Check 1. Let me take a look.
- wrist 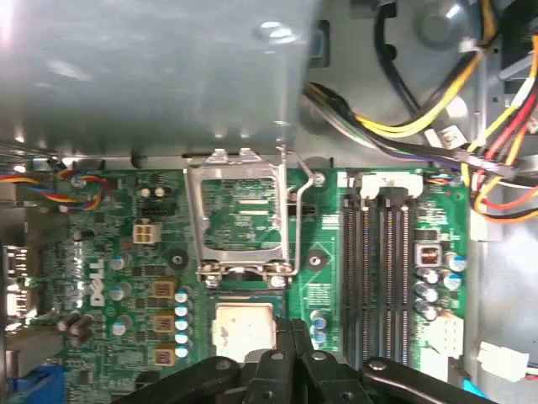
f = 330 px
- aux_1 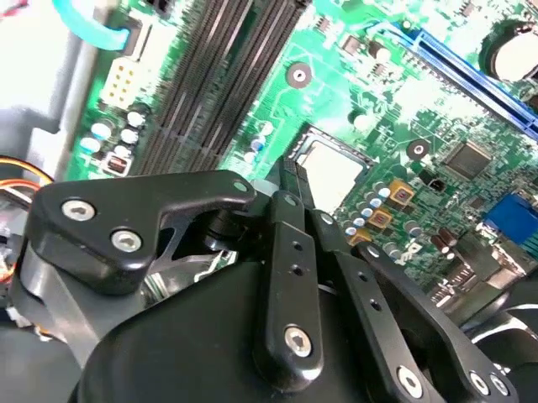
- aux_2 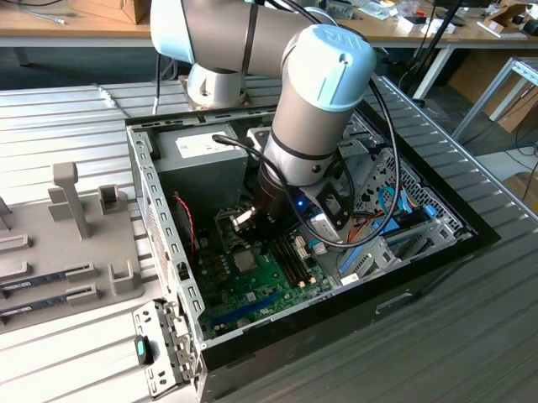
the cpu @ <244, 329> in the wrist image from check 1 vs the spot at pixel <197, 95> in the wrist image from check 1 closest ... The spot at pixel <197, 95> in the wrist image from check 1
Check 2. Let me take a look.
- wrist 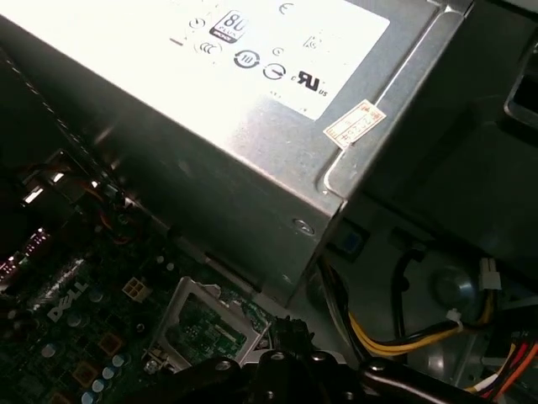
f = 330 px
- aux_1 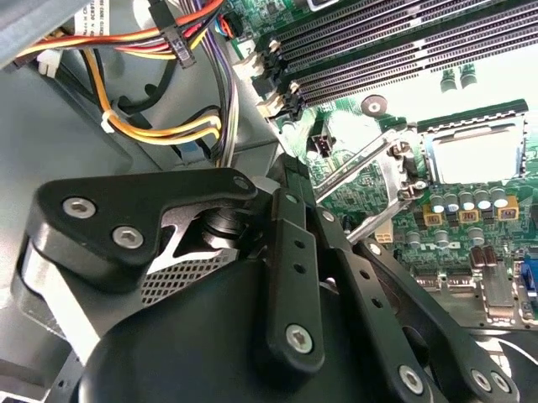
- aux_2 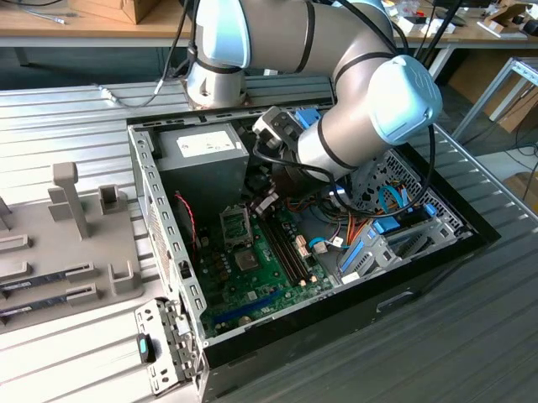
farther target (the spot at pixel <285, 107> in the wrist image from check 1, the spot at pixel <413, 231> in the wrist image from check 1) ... The spot at pixel <413, 231> in the wrist image from check 1
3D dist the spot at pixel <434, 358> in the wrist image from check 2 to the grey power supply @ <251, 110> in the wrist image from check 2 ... 8 in
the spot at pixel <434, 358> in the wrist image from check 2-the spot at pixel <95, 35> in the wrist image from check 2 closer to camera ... The spot at pixel <95, 35> in the wrist image from check 2
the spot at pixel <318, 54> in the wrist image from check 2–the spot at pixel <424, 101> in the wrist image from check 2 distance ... 3 in
